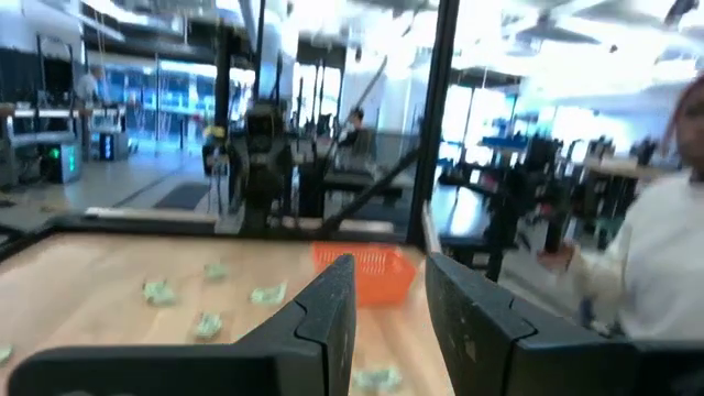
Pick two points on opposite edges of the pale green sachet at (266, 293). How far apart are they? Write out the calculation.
True size ≈ 4.8 cm
Endpoints: (252, 293), (285, 293)
Size in the image = 285 − 252 = 33 px
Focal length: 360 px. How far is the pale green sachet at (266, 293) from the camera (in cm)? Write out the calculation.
Depth = focal length × true size / size in the image = 360 × 4.8 / 33 = 52.4 cm
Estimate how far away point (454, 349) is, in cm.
8.3
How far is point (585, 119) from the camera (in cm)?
424.7
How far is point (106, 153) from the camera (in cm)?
474.3
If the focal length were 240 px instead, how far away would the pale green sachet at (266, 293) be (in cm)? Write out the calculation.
Depth = focal length × true size / size in the image = 240 × 4.8 / 33 = 34.9 cm
